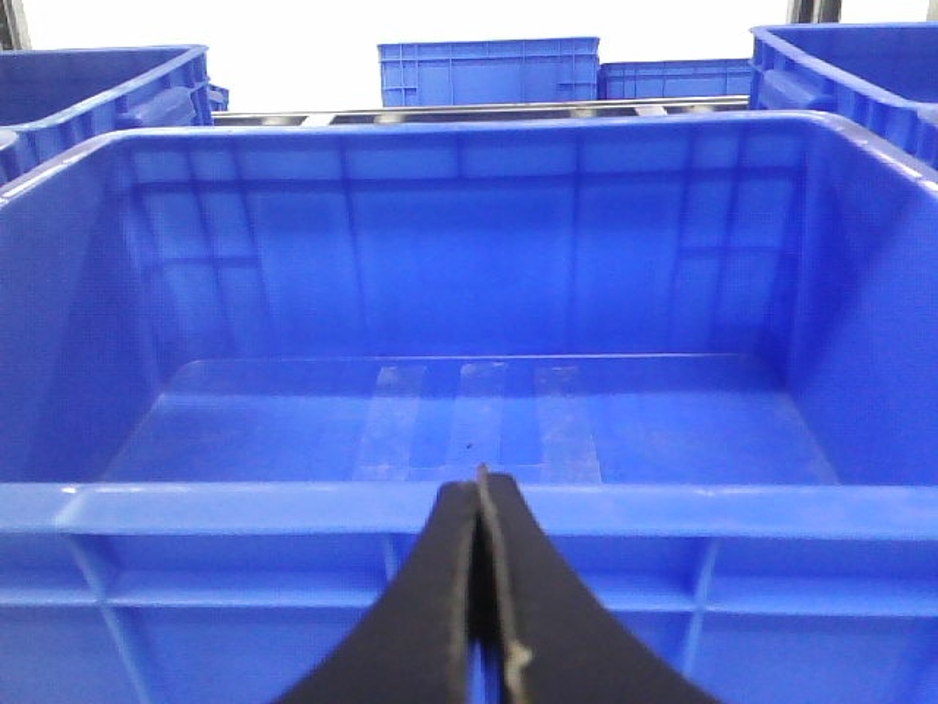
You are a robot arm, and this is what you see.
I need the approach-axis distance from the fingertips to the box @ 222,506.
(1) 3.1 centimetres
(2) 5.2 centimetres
1
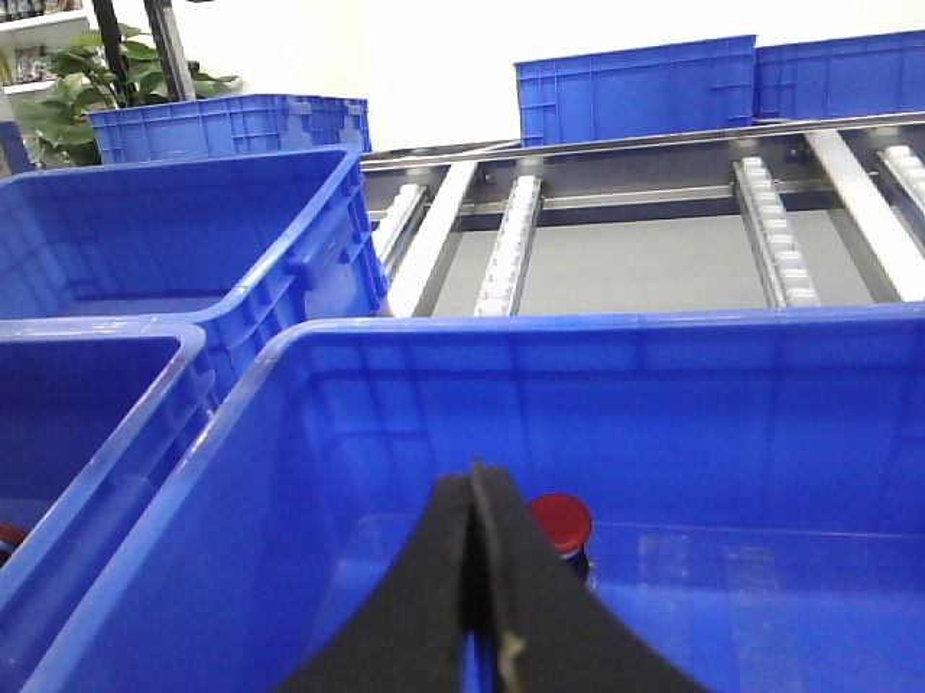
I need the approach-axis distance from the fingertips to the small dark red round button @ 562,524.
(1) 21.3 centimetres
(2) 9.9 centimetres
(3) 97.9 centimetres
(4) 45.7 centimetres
1
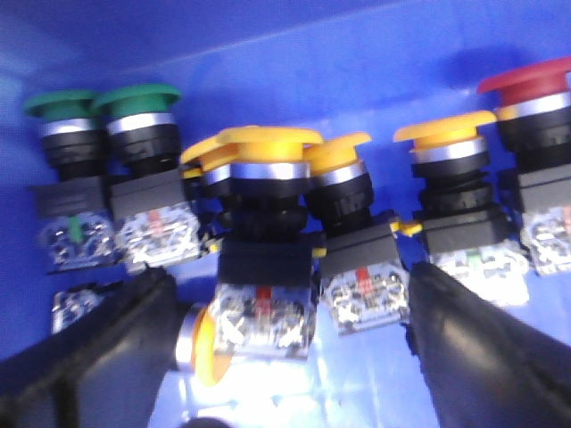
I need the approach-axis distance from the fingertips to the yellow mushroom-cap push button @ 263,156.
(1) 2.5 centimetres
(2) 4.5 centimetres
2
